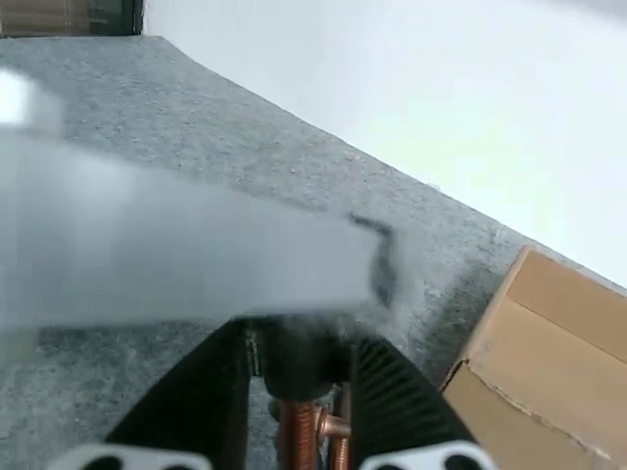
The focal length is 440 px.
From where this photo was taken, how far away is the spot at (319,165) (meters)? A rough figure will do.
Answer:
0.49
Give me the depth of the spot at (336,143). Give it in meters. A rough figure will do.
Answer:
0.54
Quick check: how far is the spot at (240,136) from the spot at (407,23) (meters)? A rough figure will do.
Answer:
0.21
Could you estimate how far the spot at (474,42) is from the camera (meters)? A rough figure will do.
Answer:
0.42
The spot at (458,397) vs the spot at (499,57): is the first one farther from the camera?
Answer:
no
